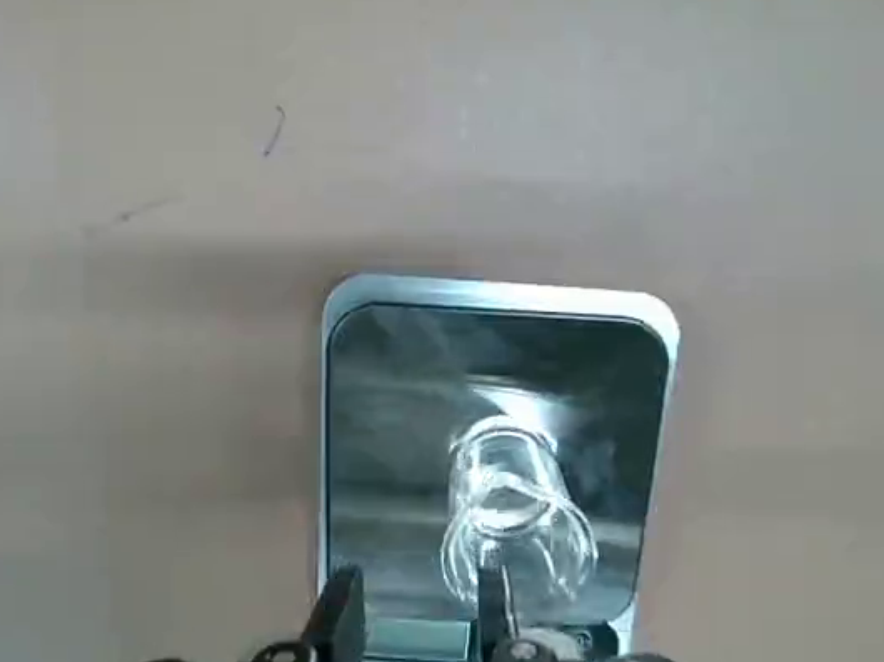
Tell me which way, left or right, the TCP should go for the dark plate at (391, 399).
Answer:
The lateral correction needed for the dark plate at (391, 399) is to the left.
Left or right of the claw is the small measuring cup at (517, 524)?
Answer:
Compared with the jaws, the small measuring cup at (517, 524) is off to the right.
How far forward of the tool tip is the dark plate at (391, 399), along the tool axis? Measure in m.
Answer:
The dark plate at (391, 399) lies ahead of the gripper tips, along the gripper axis, by 0.115 m.
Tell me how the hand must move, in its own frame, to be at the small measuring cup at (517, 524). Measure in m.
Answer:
In the end effector's frame, the offset from the fingertips to the small measuring cup at (517, 524) is 0.032 m right, 0.023 m down and 0.110 m forward.
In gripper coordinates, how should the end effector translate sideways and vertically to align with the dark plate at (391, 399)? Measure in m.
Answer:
To center the dark plate at (391, 399) on the tool axis, the gripper moves 0.020 m left and 0.029 m up.
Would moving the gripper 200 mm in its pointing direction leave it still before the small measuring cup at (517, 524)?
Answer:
No.
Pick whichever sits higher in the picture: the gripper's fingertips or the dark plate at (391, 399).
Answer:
In the picture, the dark plate at (391, 399) appears higher than the gripper's fingertips.
